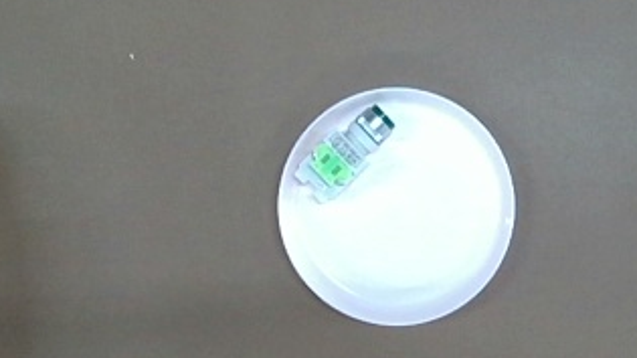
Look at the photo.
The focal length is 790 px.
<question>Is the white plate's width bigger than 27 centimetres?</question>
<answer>no</answer>
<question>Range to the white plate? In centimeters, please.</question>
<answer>It's roughly 62.5 centimetres from the lens.</answer>
